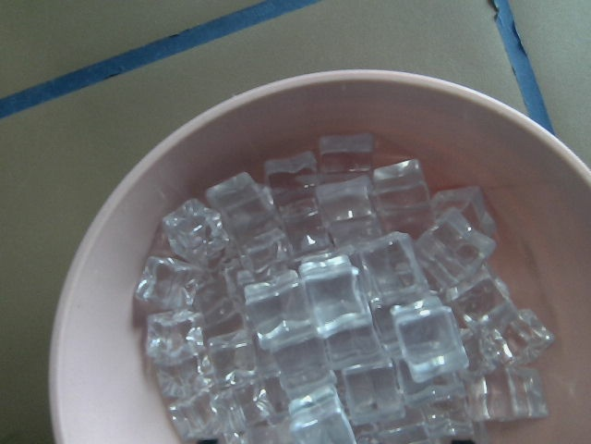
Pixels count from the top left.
Work out which of the point at (489, 35) and the point at (98, 327) is closer to the camera. Answer: The point at (98, 327).
Estimate the distance from the camera to the point at (406, 322). (Unit: centimetres) Answer: 16.8 cm.
I'm checking: the point at (292, 272) further than 40 cm from the camera? Answer: No.
Which of these two is further from the camera: the point at (96, 143), the point at (281, 195)? Answer: The point at (96, 143).
